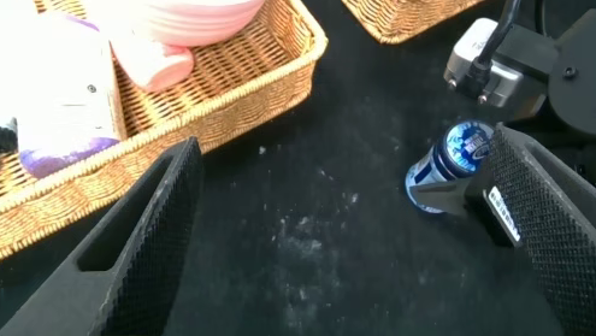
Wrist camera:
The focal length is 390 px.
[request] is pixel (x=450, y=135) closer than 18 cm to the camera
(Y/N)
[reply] N.
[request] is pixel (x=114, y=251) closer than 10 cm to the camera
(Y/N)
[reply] Y.
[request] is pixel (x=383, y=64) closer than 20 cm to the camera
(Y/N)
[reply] N.
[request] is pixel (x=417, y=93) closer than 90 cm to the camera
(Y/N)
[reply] Y.
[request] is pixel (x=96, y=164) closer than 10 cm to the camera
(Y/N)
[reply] N.
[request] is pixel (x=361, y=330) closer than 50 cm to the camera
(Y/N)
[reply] Y.
